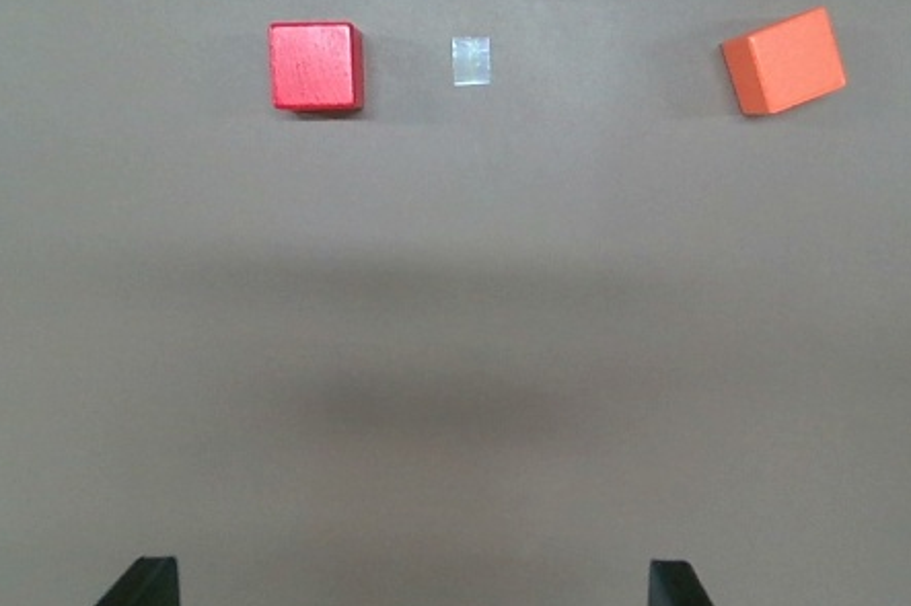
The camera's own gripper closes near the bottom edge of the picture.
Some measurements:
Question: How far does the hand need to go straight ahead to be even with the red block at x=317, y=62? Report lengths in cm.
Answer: 32.5 cm

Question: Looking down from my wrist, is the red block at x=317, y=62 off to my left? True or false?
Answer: true

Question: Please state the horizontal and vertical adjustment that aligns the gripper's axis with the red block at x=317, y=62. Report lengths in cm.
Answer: left 7.9 cm and up 16.3 cm

